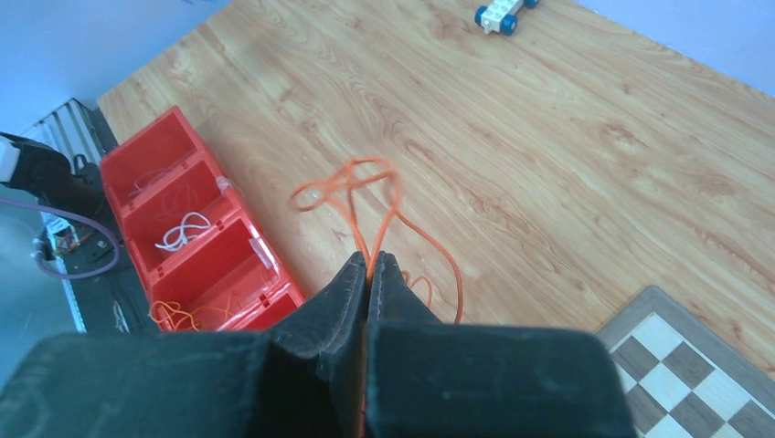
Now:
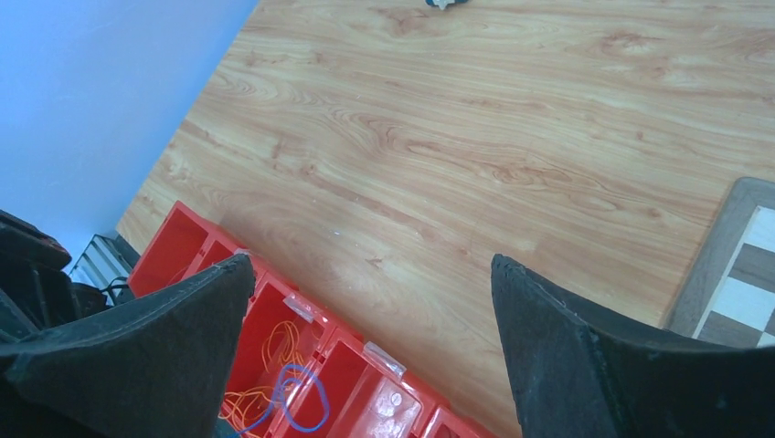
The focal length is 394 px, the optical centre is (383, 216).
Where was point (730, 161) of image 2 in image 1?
[652, 268]
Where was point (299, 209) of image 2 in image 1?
[288, 159]
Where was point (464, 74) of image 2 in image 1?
[481, 101]
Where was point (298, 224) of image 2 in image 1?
[282, 173]
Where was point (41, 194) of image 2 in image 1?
[30, 37]
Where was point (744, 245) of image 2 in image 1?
[630, 337]
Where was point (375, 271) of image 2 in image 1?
[337, 243]
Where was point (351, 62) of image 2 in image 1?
[386, 42]
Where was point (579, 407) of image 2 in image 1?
on the gripper
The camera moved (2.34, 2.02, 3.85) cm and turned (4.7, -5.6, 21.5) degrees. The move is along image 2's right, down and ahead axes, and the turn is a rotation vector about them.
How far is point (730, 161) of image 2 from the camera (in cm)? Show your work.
Same point in image 1: (652, 268)
Lens distortion: small
Corrected for the turn = (652, 268) rotated by (-4.7, 5.6, -21.5) degrees = (720, 187)
Shift in y = 187 - 161 = 26 px
Pixels from centre = 187 - 216 = -29 px
Depth = (focal length * move down - pixels from centre * move ahead) / shift = (394 * 2.02 - (-29) * 3.85) / 26 = (795.88 - (-111.65)) / 26 = 907.53 / 26 = 34.9 cm
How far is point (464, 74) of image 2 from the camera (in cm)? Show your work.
Same point in image 1: (481, 101)
Lens distortion: small
Corrected for the turn = (481, 101) rotated by (-4.7, 5.6, -21.5) degrees = (476, 98)
Shift in y = 98 - 74 = 24 px
Pixels from centre = 98 - 216 = -118 px
Depth = (focal length * move down - pixels from centre * move ahead) / shift = (394 * 2.02 - (-118) * 3.85) / 24 = (795.88 - (-454.3)) / 24 = 1250.18 / 24 = 52.1 cm
